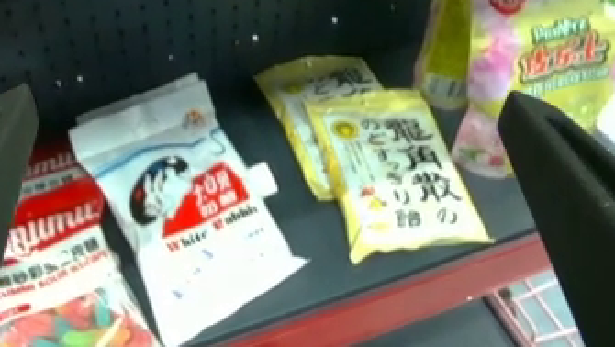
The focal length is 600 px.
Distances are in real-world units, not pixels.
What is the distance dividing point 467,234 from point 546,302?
0.617m

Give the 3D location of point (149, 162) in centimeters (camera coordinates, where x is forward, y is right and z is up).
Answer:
(53.1, -14.2, 1.0)

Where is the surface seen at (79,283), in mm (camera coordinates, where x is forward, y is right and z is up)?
(470, -182, -89)

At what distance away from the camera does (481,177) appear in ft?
2.058

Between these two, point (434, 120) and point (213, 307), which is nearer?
point (213, 307)

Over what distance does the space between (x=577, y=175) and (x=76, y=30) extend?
52.2 centimetres

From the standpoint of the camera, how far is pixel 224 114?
0.644 m

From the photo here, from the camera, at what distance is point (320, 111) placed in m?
0.625

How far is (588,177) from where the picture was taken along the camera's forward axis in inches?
4.30

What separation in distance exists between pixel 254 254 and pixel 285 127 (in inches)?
6.48

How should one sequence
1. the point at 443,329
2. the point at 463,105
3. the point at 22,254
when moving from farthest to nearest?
the point at 443,329 > the point at 463,105 > the point at 22,254

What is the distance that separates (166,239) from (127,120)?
0.125 metres

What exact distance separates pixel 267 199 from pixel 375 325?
5.87 inches

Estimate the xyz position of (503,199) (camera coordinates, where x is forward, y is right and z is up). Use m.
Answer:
(0.612, 0.186, -0.023)

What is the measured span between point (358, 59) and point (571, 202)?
615 mm

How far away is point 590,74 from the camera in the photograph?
57.6 centimetres

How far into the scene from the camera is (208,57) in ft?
2.078

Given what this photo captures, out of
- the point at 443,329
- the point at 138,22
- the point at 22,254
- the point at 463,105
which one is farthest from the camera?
the point at 443,329

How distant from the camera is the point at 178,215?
1.676 feet

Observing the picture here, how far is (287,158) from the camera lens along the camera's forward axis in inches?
24.15

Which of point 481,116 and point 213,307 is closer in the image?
point 213,307

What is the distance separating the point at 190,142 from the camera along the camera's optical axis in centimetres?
55.1

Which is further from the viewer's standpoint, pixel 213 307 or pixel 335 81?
pixel 335 81
